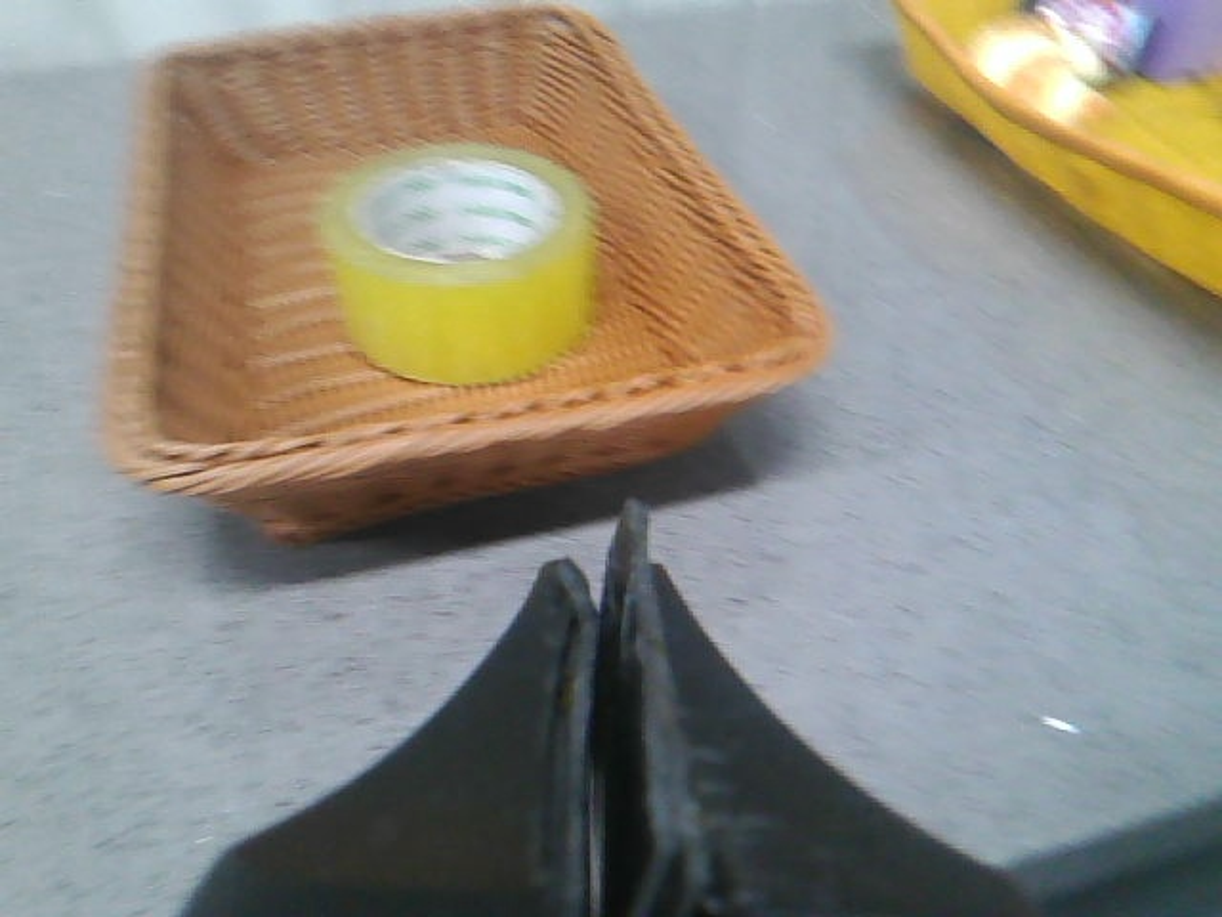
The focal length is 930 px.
**A box must be placed so both the purple cube located at x=1186, y=42 and the tape are to its right in the image. Which one should it sit just beside, the purple cube located at x=1186, y=42 or the tape?**
The tape.

**If the image were wrongly displayed as its mirror image, which way would one look from the tape to find the purple cube located at x=1186, y=42, left or right?**
Left.

